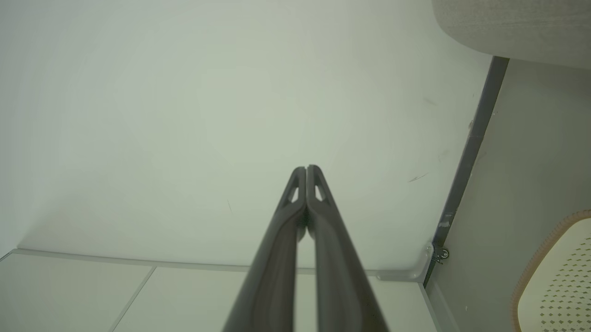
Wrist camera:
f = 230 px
| point 317,144 camera range | 729 mm |
| sensor-to-point 230,161 distance | 764 mm |
| nearer the camera, point 446,189 or point 423,260 | point 446,189 |
| direct distance point 104,54–point 423,260 | 1310 mm |
| point-to-point distance point 446,189–point 230,161 | 753 mm |
| distance camera to point 384,72 | 627 mm |
| estimated 3D distance, point 384,72 to point 317,144 | 274 mm |
| lens-to-point 104,54 distance | 622 mm |
